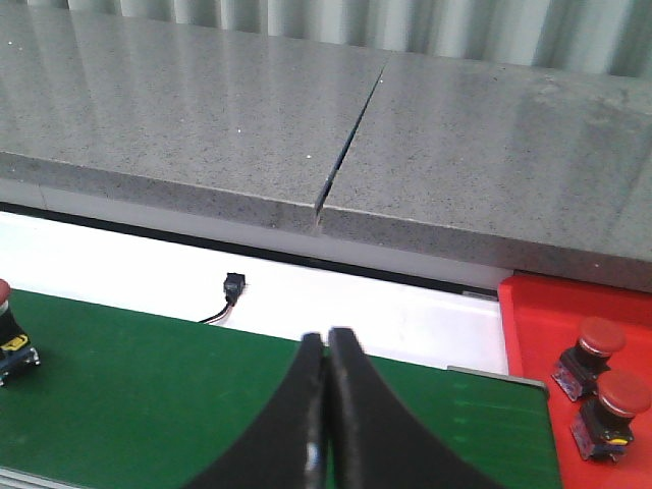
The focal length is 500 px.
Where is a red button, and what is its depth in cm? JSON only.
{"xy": [623, 392], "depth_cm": 38.0}
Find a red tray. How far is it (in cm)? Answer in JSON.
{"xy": [544, 310], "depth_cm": 55.1}
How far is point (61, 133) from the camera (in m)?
0.644
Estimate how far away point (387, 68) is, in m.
0.925
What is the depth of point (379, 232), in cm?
54.2
